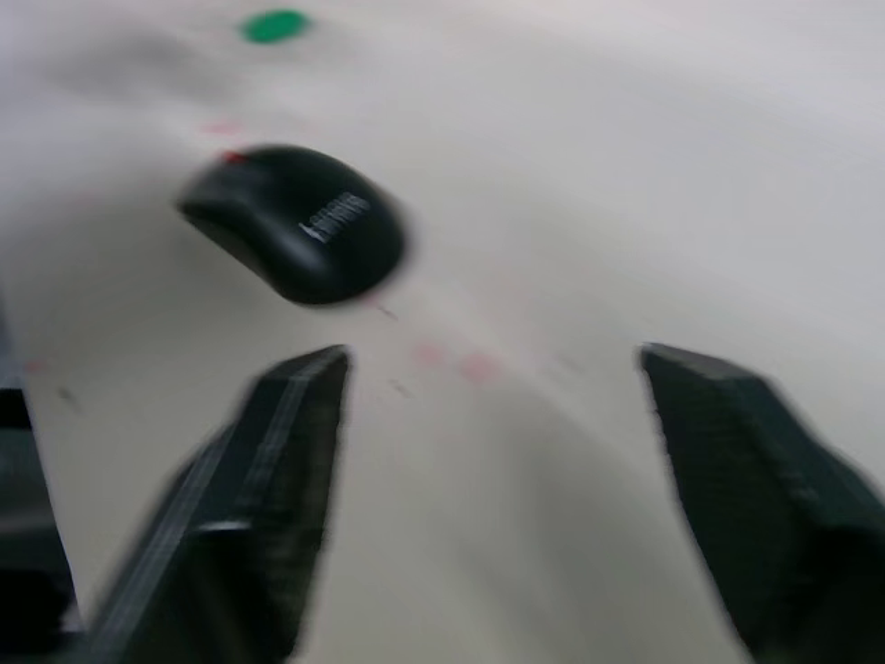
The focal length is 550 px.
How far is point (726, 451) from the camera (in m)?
0.071
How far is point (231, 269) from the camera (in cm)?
24.1
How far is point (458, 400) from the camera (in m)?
0.174
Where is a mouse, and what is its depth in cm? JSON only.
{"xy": [291, 210], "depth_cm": 21.3}
